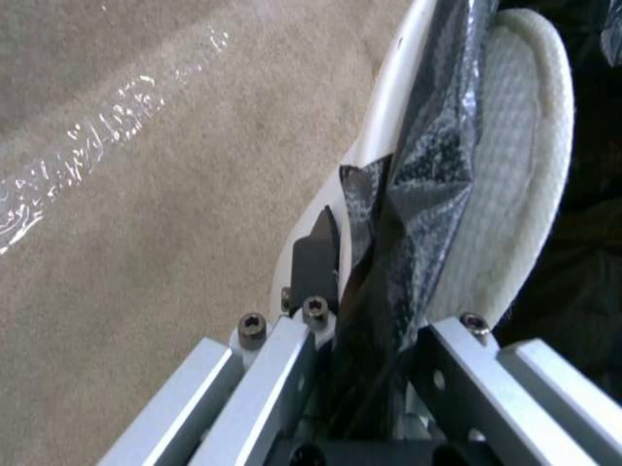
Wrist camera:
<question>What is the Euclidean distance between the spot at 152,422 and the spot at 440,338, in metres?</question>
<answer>0.071 metres</answer>
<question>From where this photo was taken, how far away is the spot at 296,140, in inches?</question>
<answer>24.4 inches</answer>
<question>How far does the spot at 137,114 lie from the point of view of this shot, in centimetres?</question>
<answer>44.6 centimetres</answer>
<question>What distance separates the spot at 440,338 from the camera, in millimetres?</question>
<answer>85 millimetres</answer>
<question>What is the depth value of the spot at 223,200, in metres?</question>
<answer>0.490 metres</answer>
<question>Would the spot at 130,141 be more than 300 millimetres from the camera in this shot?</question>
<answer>Yep</answer>
